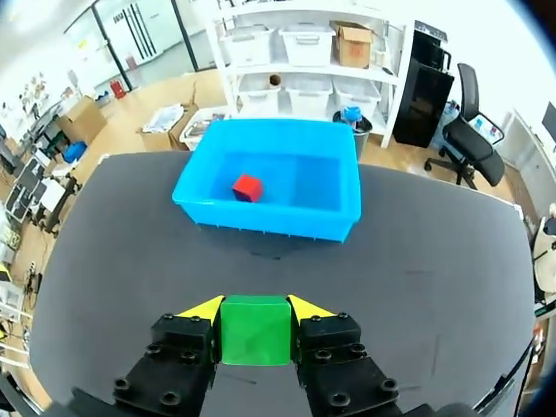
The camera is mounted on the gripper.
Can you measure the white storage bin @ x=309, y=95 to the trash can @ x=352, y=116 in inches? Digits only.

12

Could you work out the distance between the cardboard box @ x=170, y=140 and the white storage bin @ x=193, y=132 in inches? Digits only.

7

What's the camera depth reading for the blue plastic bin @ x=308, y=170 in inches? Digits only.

13

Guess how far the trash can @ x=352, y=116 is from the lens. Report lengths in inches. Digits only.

42

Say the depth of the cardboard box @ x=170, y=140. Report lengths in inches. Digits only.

53

